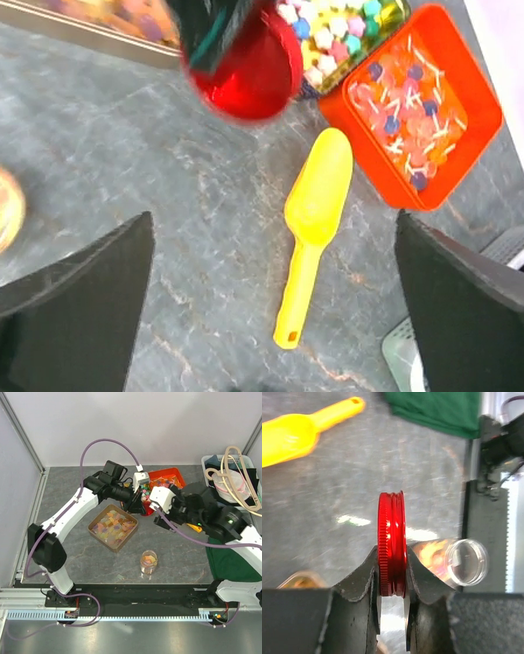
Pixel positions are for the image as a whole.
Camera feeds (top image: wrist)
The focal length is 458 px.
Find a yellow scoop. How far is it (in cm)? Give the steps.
Position in the image: (312, 221)
Edge pixels: (274, 341), (337, 130)
Apparent size = √((337 - 274)² + (341 - 130)²) = 220 px
True size ≈ 22.7 cm
Depth = focal length × true size / apparent size = 458 × 22.7 / 220 = 47.3 cm
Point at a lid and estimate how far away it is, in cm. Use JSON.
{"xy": [250, 75], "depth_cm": 22.0}
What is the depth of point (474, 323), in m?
0.091
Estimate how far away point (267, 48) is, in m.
0.206
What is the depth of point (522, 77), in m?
0.631
